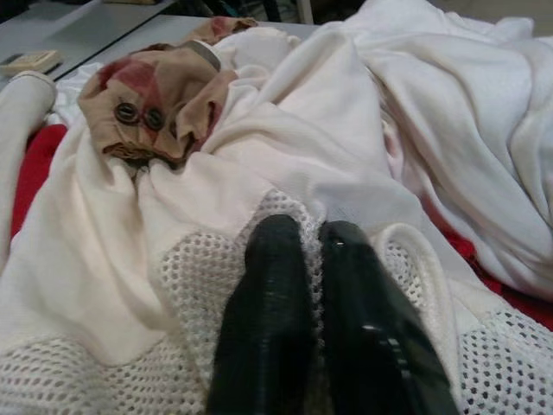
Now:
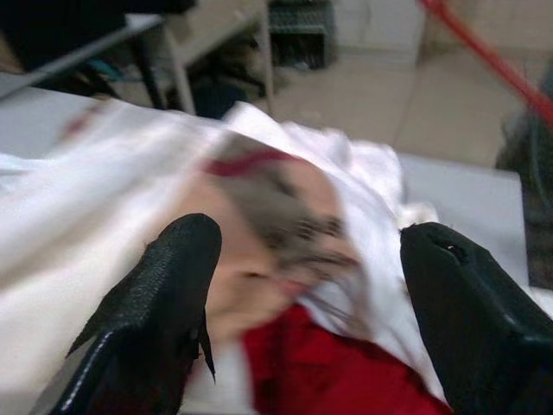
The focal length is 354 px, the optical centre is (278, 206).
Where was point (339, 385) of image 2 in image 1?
hidden
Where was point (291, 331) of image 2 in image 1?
hidden
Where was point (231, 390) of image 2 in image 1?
hidden
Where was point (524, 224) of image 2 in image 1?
out of view
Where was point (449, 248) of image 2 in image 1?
on the gripper
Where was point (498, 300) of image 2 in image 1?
on the gripper
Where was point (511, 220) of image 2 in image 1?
out of view
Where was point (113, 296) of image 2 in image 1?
on the gripper
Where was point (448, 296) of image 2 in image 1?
on the gripper
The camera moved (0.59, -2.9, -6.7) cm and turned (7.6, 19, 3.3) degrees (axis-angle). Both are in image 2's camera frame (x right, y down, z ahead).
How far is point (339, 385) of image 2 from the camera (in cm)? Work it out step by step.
Same point in image 1: hidden, so can't triangulate
Depth by eye ≈ 19.4 cm
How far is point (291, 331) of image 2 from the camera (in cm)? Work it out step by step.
Same point in image 1: hidden, so can't triangulate
Depth by eye ≈ 20.8 cm
